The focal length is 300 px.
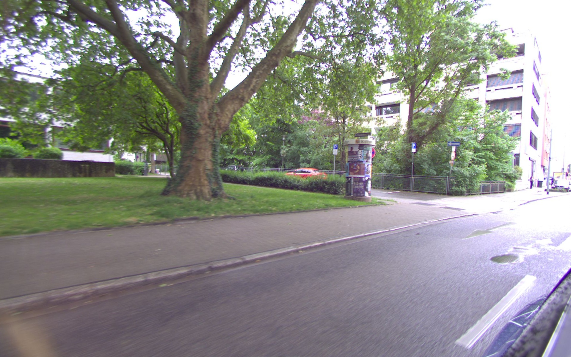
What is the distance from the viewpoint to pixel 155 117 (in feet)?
77.8

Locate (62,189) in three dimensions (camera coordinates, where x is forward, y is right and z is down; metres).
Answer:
(12.28, -9.11, 0.59)

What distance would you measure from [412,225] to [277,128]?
25889 mm

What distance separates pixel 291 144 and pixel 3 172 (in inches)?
983

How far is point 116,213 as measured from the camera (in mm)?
7342

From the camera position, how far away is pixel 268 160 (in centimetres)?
3582

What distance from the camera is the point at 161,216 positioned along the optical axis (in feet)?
24.2

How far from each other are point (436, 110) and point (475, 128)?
26.2ft

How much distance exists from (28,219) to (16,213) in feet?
2.91

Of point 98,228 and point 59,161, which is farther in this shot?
point 59,161

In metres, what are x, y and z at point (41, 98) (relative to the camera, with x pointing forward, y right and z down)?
(14.29, -11.65, -3.55)

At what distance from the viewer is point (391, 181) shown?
76.6 feet

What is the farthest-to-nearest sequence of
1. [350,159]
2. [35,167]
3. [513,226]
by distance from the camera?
[35,167] > [350,159] > [513,226]

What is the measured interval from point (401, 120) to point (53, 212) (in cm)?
3859

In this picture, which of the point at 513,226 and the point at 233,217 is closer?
the point at 233,217

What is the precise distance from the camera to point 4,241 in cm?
517

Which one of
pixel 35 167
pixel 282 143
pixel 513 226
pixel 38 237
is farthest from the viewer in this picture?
pixel 282 143

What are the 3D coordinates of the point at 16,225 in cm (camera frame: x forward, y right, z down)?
(576, -517, 95)

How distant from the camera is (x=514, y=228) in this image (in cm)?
841

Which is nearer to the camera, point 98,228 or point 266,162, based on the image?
point 98,228

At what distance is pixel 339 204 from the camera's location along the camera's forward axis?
11451mm

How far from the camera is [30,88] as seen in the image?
1322 centimetres

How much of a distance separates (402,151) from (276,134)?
18021 millimetres
